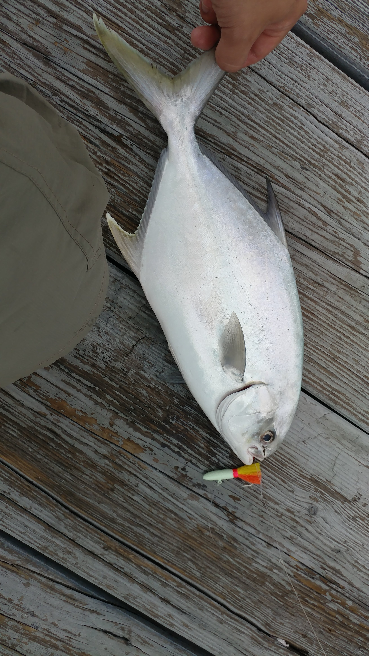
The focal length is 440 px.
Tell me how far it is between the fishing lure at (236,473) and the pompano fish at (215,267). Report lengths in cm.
20.1
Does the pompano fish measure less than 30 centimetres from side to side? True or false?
true
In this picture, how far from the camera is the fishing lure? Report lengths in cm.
42.7
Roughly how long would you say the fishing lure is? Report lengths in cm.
5.7
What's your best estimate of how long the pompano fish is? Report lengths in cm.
42.2
